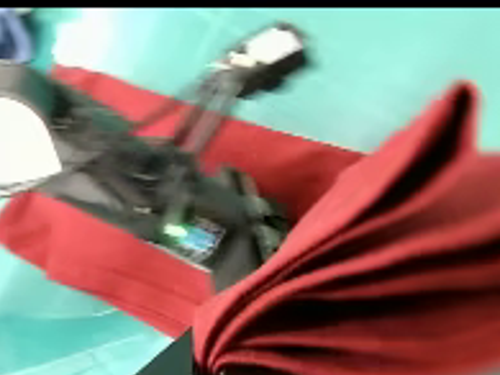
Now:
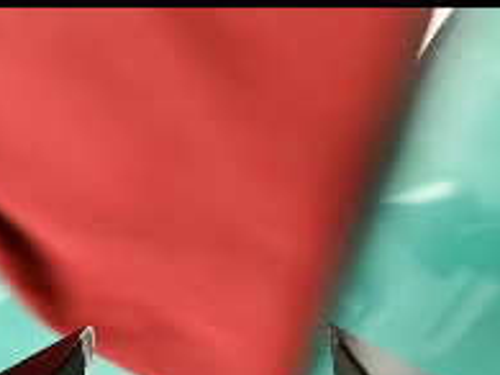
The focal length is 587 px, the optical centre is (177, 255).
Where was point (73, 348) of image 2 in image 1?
on the gripper
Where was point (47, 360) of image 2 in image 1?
on the gripper
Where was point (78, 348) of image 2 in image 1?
on the gripper
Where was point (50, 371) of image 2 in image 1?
on the gripper
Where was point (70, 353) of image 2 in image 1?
on the gripper
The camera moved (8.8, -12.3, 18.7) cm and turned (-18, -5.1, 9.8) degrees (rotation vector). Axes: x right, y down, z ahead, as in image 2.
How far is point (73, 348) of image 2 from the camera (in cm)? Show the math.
Match in image 1: it moves with the camera, so can't triangulate
Estimated depth ≈ 14.9 cm
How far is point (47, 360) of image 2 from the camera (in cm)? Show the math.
Match in image 1: it moves with the camera, so can't triangulate
Estimated depth ≈ 13.9 cm
